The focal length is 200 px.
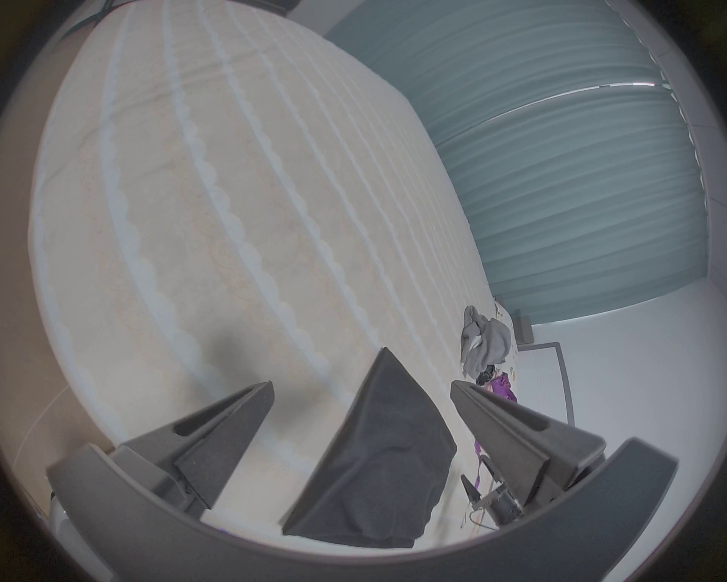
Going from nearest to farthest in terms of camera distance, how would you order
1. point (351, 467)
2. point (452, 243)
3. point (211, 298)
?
1. point (211, 298)
2. point (351, 467)
3. point (452, 243)

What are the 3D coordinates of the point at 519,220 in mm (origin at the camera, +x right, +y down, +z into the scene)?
(1145, -516, 1149)

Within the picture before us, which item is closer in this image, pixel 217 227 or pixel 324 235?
pixel 217 227

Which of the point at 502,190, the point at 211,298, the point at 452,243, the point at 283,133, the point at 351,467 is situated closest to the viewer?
the point at 211,298

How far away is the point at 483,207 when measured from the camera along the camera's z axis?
4.108 ft

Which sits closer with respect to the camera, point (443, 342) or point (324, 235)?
point (324, 235)

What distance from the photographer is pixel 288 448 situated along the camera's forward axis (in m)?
0.131

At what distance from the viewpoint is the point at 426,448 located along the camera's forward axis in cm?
25.3

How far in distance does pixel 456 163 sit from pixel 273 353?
5.329 ft

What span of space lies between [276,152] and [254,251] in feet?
0.405

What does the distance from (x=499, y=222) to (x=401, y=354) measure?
1.496 metres

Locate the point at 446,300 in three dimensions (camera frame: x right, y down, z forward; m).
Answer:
(0.204, 0.022, 0.456)

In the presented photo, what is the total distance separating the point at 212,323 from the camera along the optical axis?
0.116 metres

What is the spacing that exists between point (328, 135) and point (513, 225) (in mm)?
1522

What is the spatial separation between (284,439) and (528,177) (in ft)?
5.662

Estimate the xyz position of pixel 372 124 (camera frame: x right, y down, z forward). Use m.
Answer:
(0.023, -0.391, 0.376)

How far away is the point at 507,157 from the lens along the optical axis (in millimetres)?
991

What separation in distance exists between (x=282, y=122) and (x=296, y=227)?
0.154 metres

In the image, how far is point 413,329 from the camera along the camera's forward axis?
1.023 ft

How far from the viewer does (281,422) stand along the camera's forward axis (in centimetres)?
13.4

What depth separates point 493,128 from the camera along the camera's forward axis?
935 mm

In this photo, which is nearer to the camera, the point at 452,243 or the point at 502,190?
the point at 452,243

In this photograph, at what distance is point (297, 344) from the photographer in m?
0.163
